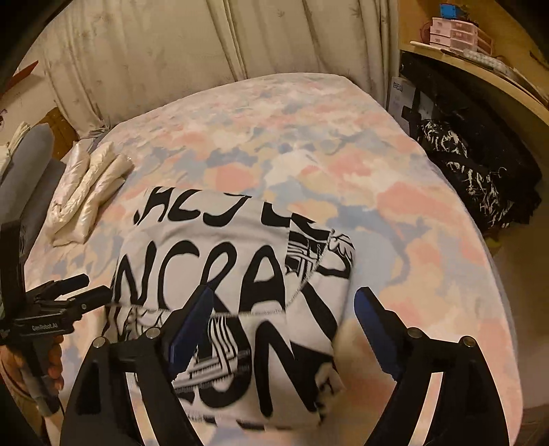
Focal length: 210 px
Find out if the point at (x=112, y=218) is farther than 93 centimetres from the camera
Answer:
no
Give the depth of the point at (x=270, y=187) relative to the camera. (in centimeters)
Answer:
36.9
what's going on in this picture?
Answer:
a black and white patterned cloth lies bunched up on a bed with a pastel cover, with black gripper fingers in the foreground and curtains behind.
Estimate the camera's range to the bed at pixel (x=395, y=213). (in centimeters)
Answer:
30.0
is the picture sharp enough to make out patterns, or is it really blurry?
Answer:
fairly sharp, patterns are clear
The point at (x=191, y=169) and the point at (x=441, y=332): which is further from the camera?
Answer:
point at (x=191, y=169)
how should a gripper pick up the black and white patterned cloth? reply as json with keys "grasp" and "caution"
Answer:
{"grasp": "pinch a raised fold of the cloth and lift slowly", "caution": "avoid grabbing the sheet underneath along with it"}
